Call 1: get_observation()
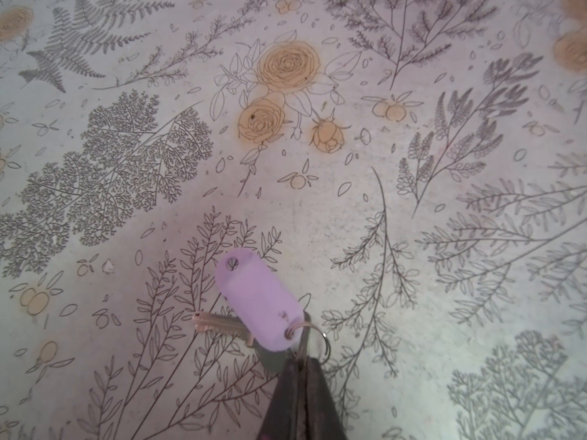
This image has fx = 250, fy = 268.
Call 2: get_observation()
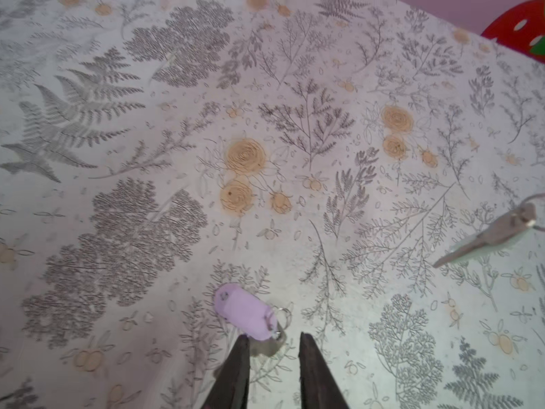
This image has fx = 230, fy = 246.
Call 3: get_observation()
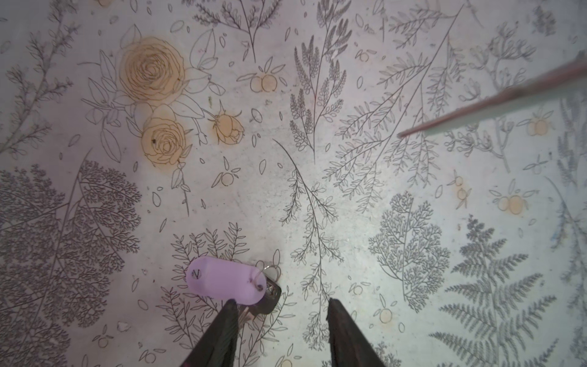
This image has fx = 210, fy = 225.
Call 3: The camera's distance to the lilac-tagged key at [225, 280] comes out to 127 millimetres.
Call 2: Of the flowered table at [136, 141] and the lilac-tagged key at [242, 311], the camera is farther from the flowered table.
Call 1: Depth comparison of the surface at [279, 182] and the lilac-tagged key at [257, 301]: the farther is the surface at [279, 182].
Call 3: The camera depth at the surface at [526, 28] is 152 millimetres.
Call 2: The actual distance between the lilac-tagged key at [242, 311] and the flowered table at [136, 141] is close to 170 millimetres.
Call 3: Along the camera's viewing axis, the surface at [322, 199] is 136 millimetres out.
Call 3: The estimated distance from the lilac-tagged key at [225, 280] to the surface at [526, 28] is 272 millimetres.
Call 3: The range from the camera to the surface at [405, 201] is 141 millimetres.
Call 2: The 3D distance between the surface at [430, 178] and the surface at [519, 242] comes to 99 millimetres.
